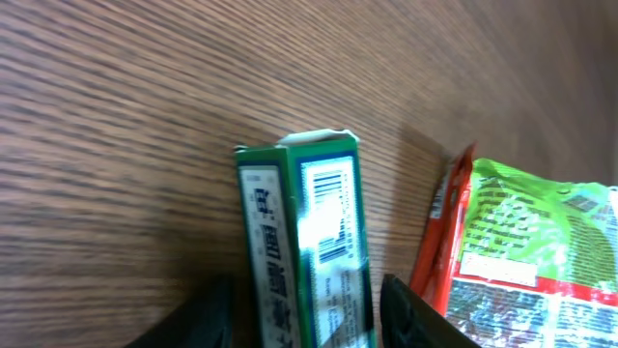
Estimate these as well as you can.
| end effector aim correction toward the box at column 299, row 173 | left by 0 cm, up by 4 cm |
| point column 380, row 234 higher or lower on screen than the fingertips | higher |
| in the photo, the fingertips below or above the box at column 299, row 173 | below |
